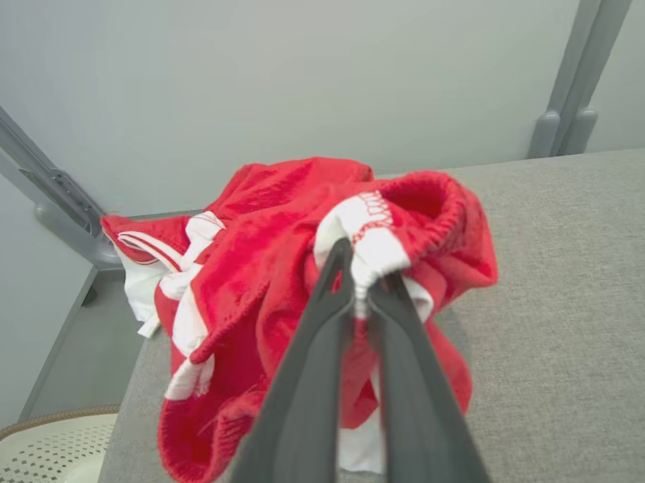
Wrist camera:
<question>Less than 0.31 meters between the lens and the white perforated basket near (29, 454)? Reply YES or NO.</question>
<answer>NO</answer>
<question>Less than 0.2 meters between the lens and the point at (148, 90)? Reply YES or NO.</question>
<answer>NO</answer>
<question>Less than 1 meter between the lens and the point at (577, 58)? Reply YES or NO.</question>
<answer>YES</answer>
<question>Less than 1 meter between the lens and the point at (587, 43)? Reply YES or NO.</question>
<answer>YES</answer>
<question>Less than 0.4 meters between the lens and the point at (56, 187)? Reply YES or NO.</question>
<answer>NO</answer>
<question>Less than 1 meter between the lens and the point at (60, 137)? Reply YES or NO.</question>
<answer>YES</answer>
